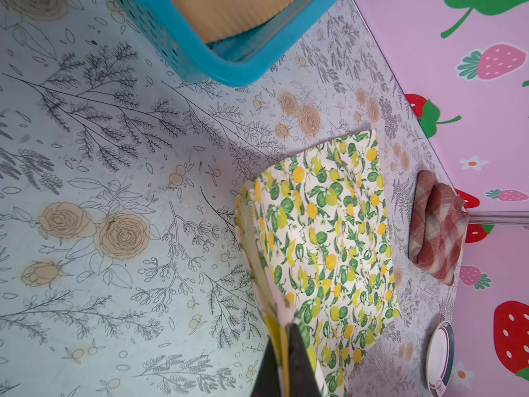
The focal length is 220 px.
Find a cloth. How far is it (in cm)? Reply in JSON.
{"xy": [439, 214], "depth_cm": 51.1}
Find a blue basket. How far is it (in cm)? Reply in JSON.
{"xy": [241, 64], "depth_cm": 15.2}
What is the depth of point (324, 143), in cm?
33.9
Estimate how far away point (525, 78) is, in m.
0.416
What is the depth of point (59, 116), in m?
0.174
